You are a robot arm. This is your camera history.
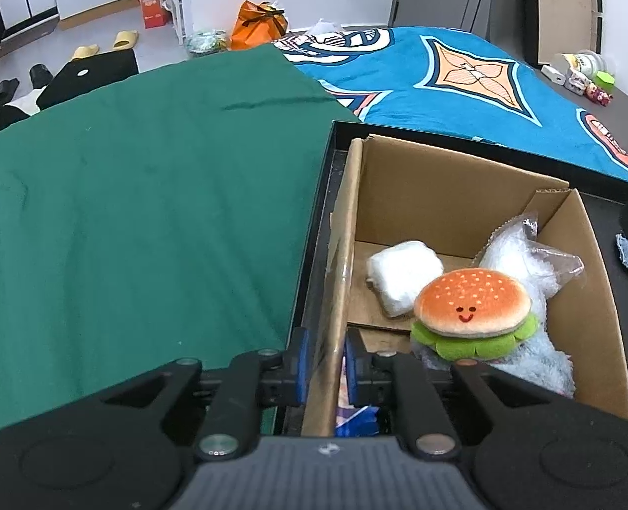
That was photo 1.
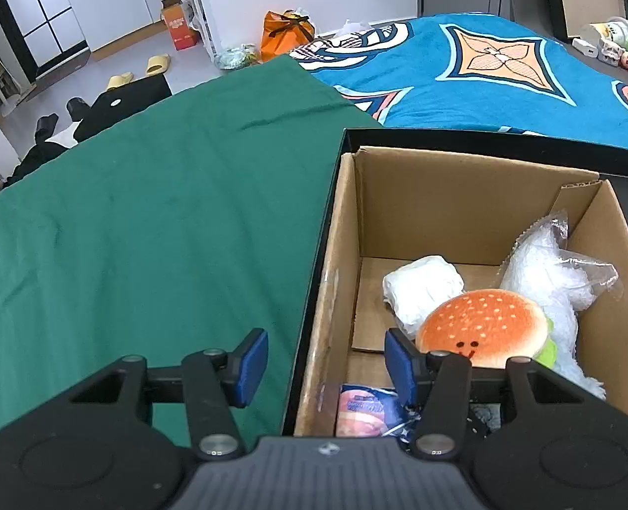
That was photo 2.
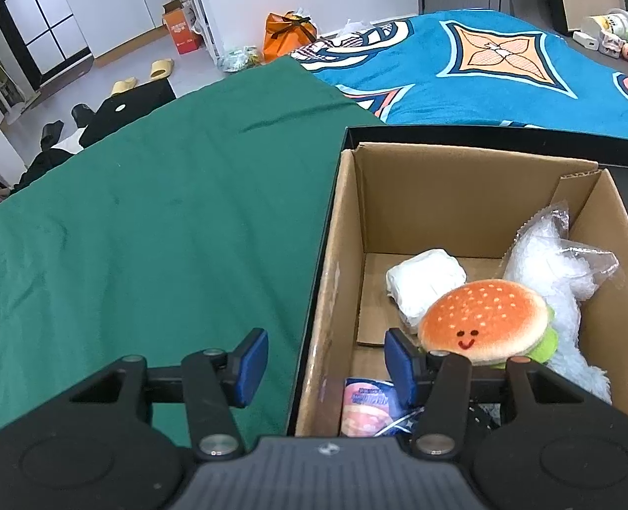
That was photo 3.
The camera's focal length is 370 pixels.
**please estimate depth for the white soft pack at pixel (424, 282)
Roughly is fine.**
About 19 cm

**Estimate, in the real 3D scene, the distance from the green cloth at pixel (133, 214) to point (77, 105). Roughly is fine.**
About 155 cm

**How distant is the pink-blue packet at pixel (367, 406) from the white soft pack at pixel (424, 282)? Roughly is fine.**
About 7 cm

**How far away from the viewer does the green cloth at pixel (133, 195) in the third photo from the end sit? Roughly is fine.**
About 31 cm

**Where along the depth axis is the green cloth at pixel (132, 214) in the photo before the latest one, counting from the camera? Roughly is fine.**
About 34 cm

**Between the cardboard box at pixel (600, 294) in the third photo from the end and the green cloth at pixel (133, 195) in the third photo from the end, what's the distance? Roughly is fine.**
About 36 cm

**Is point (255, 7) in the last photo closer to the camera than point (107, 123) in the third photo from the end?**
No

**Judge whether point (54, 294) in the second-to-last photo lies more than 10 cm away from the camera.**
Yes

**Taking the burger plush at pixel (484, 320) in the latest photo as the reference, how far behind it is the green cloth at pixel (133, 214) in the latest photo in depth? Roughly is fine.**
About 22 cm

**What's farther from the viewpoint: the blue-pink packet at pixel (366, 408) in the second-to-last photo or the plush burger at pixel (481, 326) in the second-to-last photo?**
The blue-pink packet

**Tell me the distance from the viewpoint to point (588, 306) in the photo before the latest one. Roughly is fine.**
About 15 cm

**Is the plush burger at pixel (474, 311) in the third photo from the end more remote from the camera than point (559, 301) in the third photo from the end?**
No

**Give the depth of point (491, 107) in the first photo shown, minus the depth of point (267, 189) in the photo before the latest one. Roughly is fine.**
8 cm

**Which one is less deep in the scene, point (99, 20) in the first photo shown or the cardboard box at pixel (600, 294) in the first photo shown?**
The cardboard box at pixel (600, 294) in the first photo shown

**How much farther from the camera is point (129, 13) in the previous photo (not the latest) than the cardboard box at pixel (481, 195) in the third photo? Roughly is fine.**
155 cm

